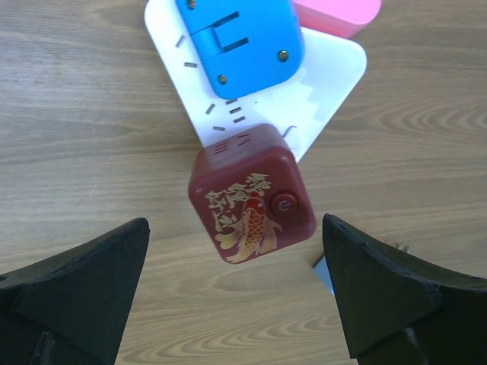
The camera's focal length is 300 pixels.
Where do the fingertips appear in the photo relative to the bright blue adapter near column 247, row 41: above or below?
The fingertips appear below the bright blue adapter near column 247, row 41 in the photo.
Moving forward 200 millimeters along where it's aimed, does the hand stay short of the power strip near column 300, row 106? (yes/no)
no
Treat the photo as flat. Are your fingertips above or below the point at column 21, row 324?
In the photo, the fingertips are above the point at column 21, row 324.
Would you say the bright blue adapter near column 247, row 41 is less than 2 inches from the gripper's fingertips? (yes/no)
no
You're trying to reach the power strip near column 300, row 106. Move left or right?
Right, judging by the image.
